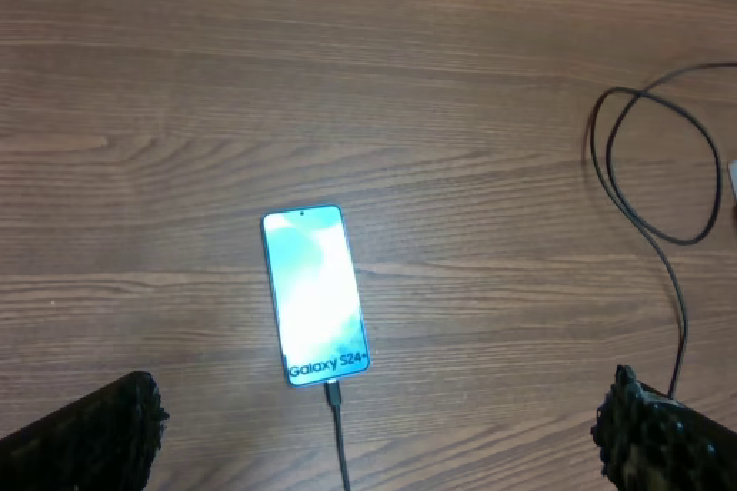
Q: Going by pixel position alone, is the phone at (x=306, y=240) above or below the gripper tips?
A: Above
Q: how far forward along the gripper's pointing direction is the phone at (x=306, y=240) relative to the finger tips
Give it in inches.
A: 12.3in
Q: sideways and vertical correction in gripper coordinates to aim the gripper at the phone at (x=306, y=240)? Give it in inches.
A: 3.0in to the left, then 4.8in down
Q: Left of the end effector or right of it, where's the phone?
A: Left
